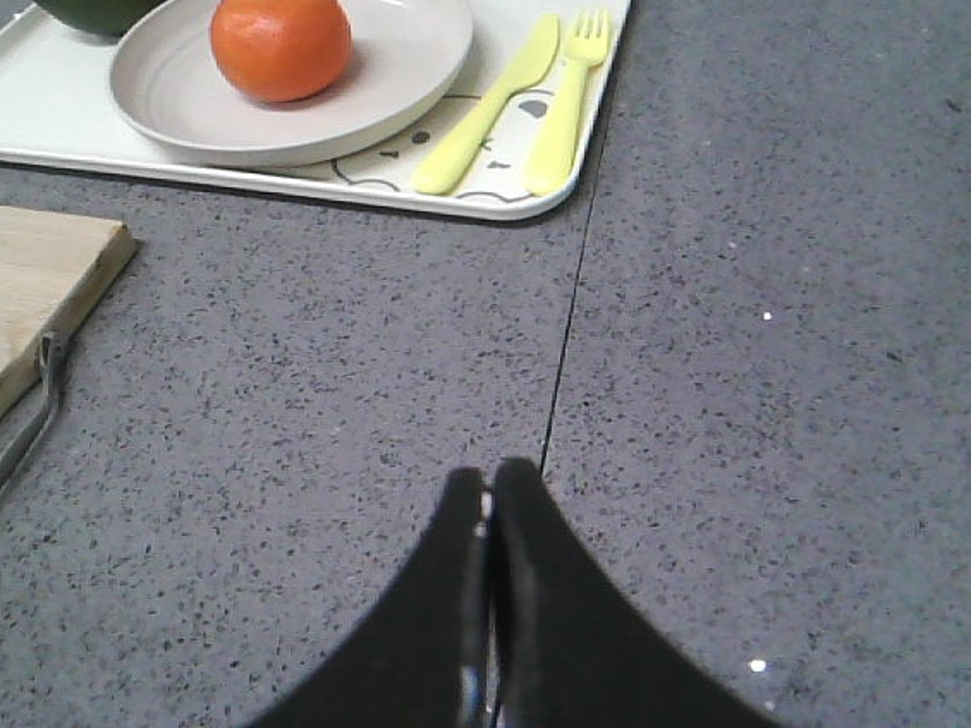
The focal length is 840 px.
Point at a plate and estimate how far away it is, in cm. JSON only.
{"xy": [409, 16], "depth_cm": 52.8}
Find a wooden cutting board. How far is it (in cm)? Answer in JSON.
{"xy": [28, 273], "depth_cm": 37.0}
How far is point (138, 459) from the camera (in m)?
0.317
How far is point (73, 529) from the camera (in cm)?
29.9
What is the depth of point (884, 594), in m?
0.263
